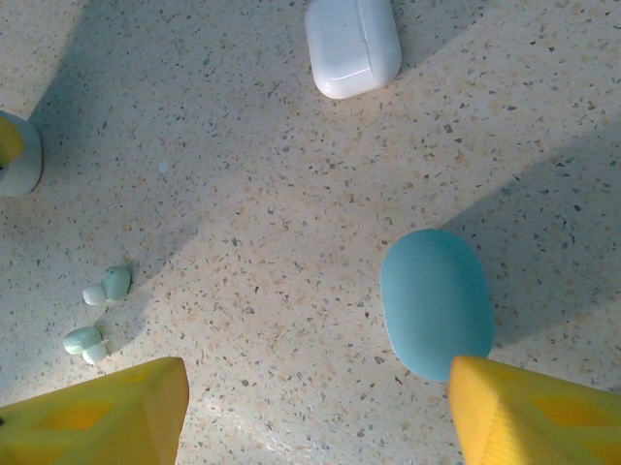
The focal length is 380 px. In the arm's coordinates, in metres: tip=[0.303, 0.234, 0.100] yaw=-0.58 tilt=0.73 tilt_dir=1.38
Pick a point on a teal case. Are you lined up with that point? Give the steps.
Teal case: at (437, 302)
Spot straight below the gripper: (378, 347)
Offset right in the picture ≈ 0.027 m
Offset up in the picture ≈ 0.019 m
Picture right, in the arm's axes = (cos(yaw), sin(yaw)) = (cos(-0.58), sin(-0.58)) = (0.836, -0.548)
Picture up, in the arm's axes = (-sin(yaw), cos(yaw)) = (0.548, 0.836)
Move = offset right × picture right + offset up × picture up = 0.027 × (0.836, -0.548) + 0.019 × (0.548, 0.836) = (0.033, 0.001) m
Target = tip + move = (0.303, 0.234) + (0.033, 0.001) = (0.336, 0.235) m
Length of the move = √(0.033² + 0.001²) = 0.033 m
Lined up (within 0.02 m)? 0.033 ≥ 0.02, so no
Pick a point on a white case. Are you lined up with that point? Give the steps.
White case: at (352, 39)
Spot straight below the gripper: (378, 347)
Offset right in the picture ≈ -0.002 m
Offset up in the picture ≈ 0.144 m
Picture right, in the arm's axes = (cos(yaw), sin(yaw)) = (cos(-0.58), sin(-0.58)) = (0.836, -0.548)
Picture up, in the arm's axes = (-sin(yaw), cos(yaw)) = (0.548, 0.836)
Move = offset right × picture right + offset up × picture up = -0.002 × (0.836, -0.548) + 0.144 × (0.548, 0.836) = (0.077, 0.121) m
Target = tip + move = (0.303, 0.234) + (0.077, 0.121) = (0.380, 0.355) m
Length of the move = √(0.077² + 0.121²) = 0.143 m
Lined up (within 0.02 m)? 0.143 ≥ 0.02, so no
